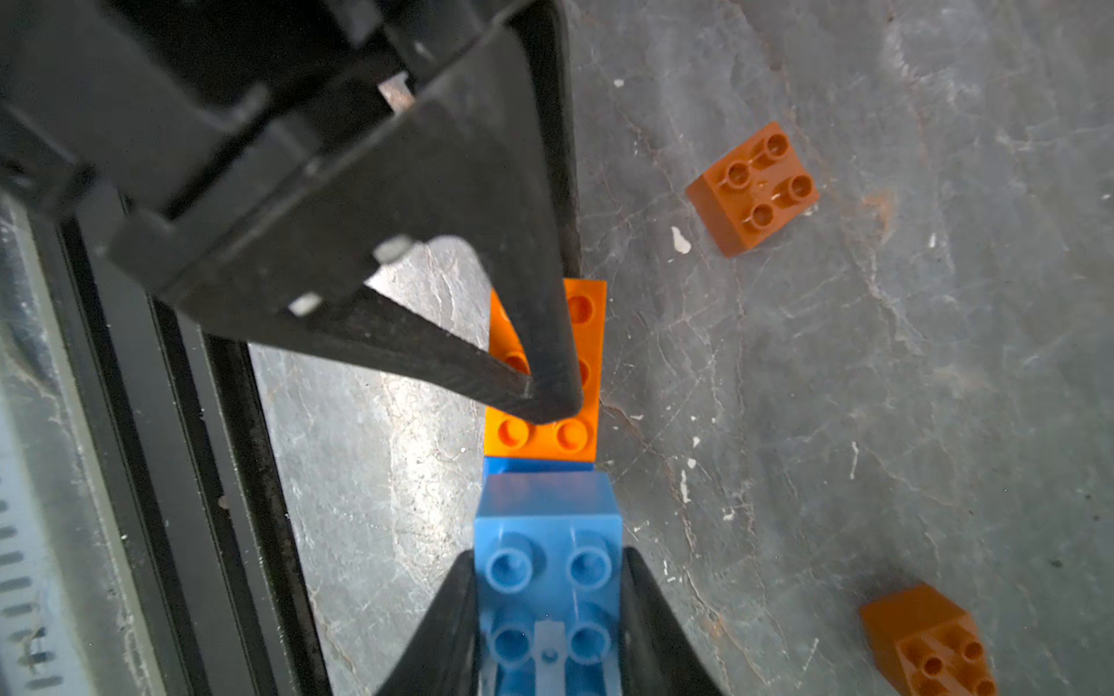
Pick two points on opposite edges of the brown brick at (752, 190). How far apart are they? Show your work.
Physical span: about 3.2 cm
Edge pixels: (726, 155), (780, 229)
Apparent span = sqrt((780 - 726)^2 + (229 - 155)^2) = 92 px
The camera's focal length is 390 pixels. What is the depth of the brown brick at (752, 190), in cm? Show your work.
Distance = focal length * physical span / apparent span = 390 * 3.2 / 92 = 13.6 cm
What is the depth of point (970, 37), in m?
0.156
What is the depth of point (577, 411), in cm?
10.1
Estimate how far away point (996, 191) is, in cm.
16.0
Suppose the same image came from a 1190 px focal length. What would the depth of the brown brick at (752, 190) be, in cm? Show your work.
Distance = focal length * physical span / apparent span = 1190 * 3.2 / 92 = 41.4 cm
